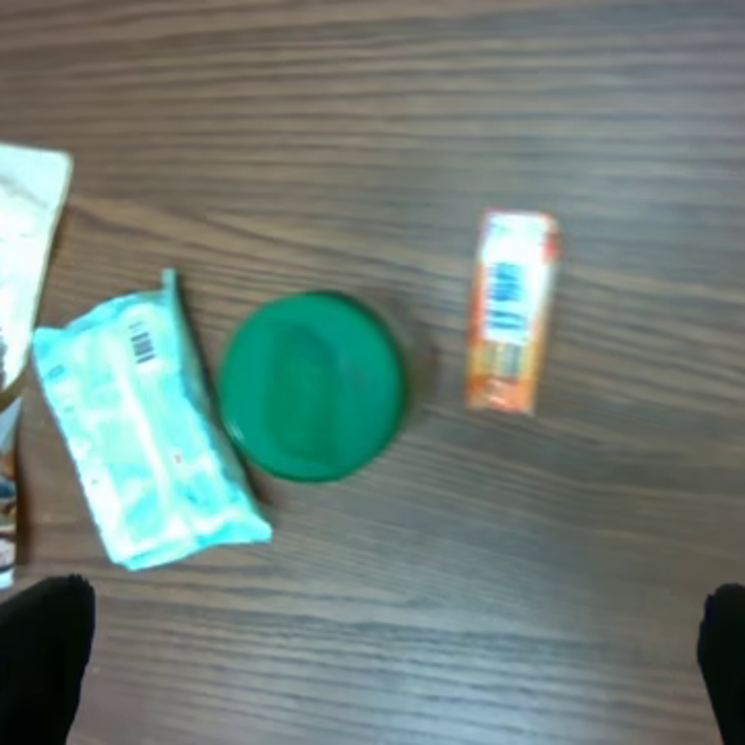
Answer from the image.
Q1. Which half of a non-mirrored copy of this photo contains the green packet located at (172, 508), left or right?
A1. left

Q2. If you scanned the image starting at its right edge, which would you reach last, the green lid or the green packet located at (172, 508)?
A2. the green packet

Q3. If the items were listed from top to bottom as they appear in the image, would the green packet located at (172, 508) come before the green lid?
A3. no

